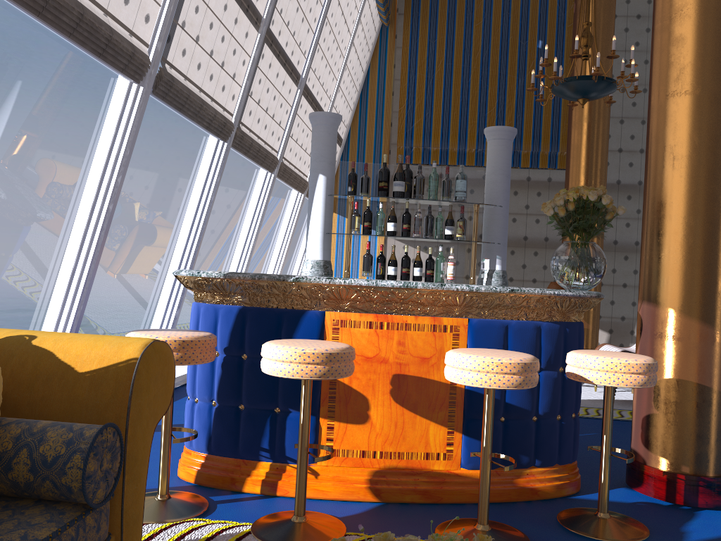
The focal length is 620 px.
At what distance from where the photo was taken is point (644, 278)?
133 inches

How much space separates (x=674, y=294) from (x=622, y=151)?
679 cm

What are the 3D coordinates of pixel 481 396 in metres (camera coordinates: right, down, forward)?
(0.53, 0.58, 3.06)

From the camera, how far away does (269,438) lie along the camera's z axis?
3.02 metres

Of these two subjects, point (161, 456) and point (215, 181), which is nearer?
point (161, 456)

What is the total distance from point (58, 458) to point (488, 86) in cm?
886

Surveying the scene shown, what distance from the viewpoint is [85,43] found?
313 centimetres

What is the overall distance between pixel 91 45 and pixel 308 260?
183cm

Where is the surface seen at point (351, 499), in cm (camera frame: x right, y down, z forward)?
(-11, 106, 298)

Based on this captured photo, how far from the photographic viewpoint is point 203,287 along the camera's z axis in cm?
309

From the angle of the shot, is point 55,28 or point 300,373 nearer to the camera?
point 300,373

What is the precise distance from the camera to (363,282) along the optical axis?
2947mm

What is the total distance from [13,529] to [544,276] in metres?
8.69

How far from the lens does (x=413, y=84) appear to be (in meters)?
9.50

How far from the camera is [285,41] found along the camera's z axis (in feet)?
19.4

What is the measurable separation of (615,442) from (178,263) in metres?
3.70

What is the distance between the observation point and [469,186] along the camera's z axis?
175 inches

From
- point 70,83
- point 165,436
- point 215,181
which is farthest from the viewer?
point 70,83

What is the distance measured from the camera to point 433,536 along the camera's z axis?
0.92 metres

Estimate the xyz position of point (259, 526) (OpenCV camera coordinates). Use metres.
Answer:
(-0.47, 1.03, 2.59)

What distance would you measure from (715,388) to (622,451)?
0.65m

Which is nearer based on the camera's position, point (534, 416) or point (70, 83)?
point (534, 416)

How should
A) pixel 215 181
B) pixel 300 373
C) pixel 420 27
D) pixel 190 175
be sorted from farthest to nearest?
pixel 190 175, pixel 420 27, pixel 215 181, pixel 300 373
